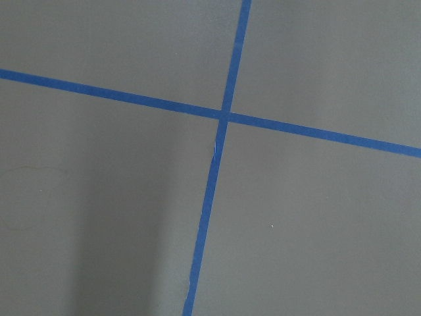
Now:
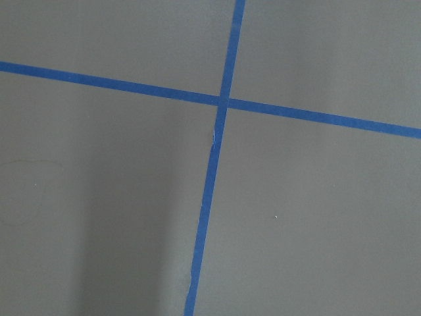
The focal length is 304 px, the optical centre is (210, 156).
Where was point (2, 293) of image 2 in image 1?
[4, 296]
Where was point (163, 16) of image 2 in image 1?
[169, 33]
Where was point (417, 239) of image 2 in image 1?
[404, 249]
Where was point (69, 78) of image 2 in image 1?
[77, 89]
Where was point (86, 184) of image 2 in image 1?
[90, 191]
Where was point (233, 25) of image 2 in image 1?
[236, 44]
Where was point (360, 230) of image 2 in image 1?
[350, 240]
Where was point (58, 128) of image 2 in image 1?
[65, 137]
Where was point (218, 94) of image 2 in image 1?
[220, 108]
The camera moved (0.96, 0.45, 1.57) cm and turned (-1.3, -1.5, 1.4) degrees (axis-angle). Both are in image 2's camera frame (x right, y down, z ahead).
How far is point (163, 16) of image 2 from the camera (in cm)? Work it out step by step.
Match in image 1: (169, 33)
Lens distortion: small
Without the rotation = (169, 33) rotated by (1.3, 1.5, -1.4) degrees = (174, 26)
Disparity in x = 174 − 163 = 11 px
Pixels from centre = 174 − 210 = -36 px
Depth = (focal length × move right − pixels from centre × move ahead) ÷ disparity = (304 × 0.96 − (-36) × 1.57) ÷ 11 = (291.84 − (-56.52)) ÷ 11 = 348.36 ÷ 11 = 31.7 cm
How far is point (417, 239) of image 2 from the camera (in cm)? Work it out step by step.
Match in image 1: (404, 249)
Lens distortion: small
Without the rotation = (404, 249) rotated by (1.3, 1.5, -1.4) degrees = (416, 238)
Disparity in x = 416 − 417 = -1 px, too small to triangulate
Estimated depth ≈ 32.0 cm
